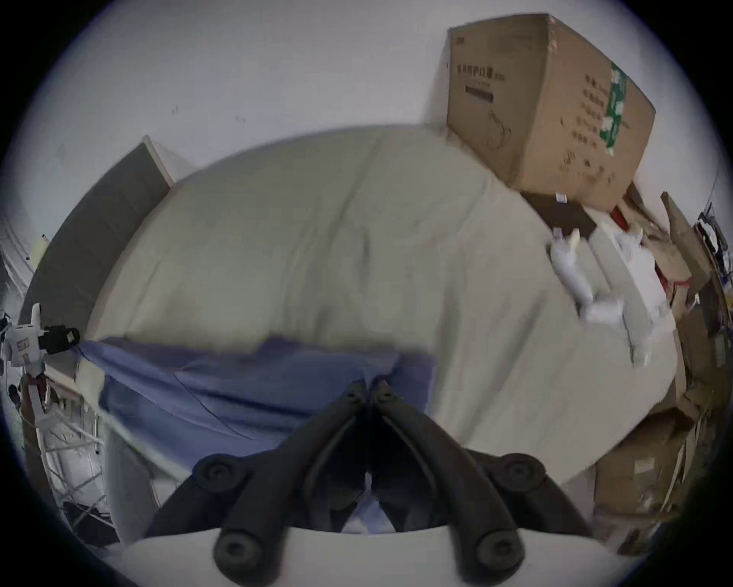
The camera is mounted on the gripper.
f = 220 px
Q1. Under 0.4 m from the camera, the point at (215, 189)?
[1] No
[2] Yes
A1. 1

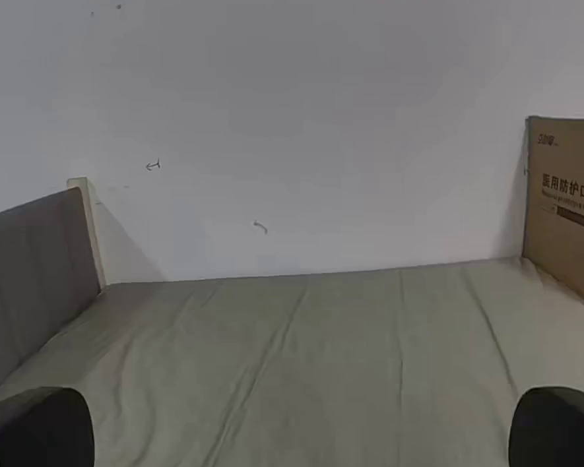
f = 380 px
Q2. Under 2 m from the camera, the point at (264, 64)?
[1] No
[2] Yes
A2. 2

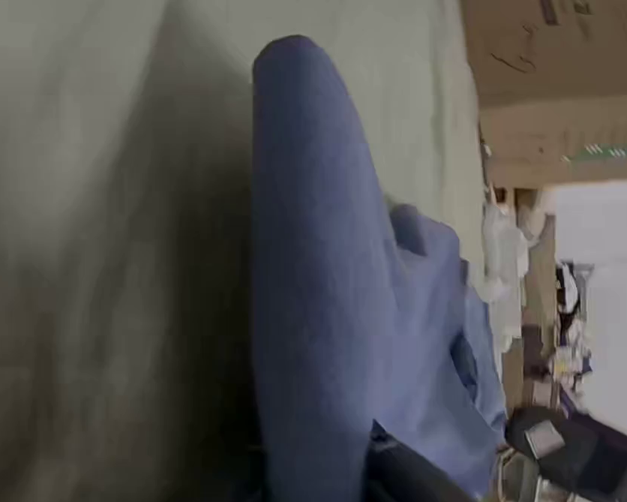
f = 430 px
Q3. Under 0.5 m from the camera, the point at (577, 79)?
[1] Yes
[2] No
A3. 2

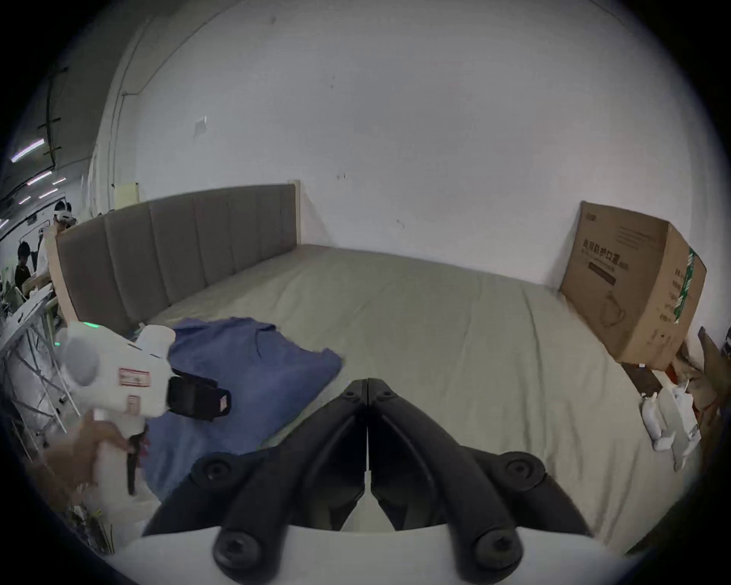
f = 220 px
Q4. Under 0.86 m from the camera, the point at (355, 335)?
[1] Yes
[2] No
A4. 1

